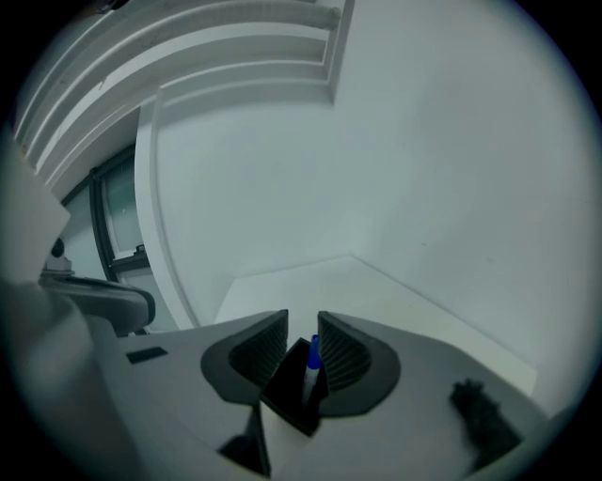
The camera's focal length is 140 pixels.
**What's the as-the-crow-flies distance from the spot at pixel (370, 182) to the spot at pixel (234, 296)? Measure in inches.**
27.0

**Quick one: depth of the spot at pixel (214, 272)? Measure in inches.**
25.0

**Is the spot at pixel (370, 182) in excess of 30 in from the lens? (Y/N)**
N.

**Compute the depth of the spot at pixel (203, 340) in camera coordinates. Measure in inches.**
2.2

